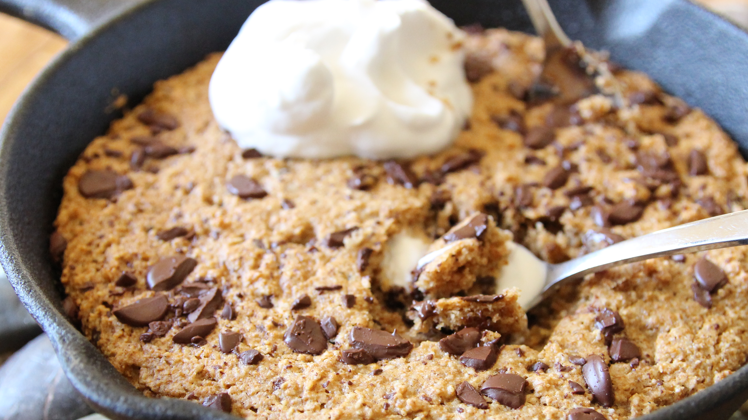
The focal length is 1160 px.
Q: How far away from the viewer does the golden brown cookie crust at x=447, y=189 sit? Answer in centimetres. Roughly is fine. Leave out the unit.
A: 24
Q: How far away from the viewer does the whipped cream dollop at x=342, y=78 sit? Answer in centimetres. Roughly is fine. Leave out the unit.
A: 25
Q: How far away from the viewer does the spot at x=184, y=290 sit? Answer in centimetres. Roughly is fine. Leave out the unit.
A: 22
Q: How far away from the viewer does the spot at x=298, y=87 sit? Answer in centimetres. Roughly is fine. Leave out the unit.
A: 23
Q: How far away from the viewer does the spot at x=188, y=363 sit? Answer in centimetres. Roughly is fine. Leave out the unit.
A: 21
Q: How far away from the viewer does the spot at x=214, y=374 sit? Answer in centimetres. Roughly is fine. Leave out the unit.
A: 21
